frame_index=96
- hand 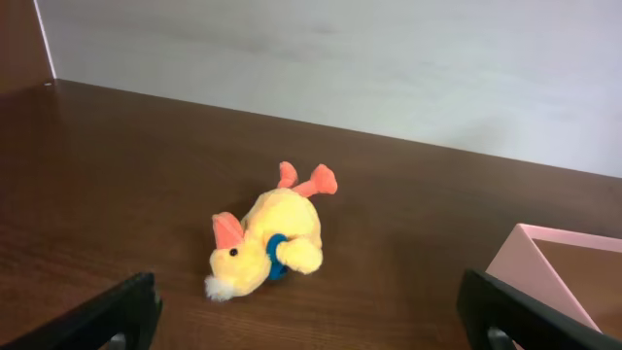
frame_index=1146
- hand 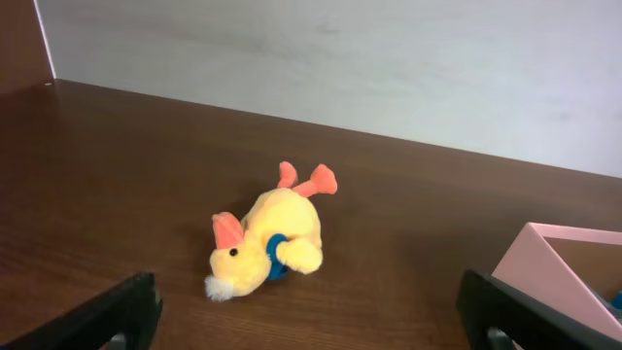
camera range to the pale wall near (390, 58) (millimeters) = 544
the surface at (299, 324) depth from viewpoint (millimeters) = 256
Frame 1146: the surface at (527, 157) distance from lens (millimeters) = 614
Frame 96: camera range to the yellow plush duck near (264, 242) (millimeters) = 270
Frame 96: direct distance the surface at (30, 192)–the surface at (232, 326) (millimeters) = 281
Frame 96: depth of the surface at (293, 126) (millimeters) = 594
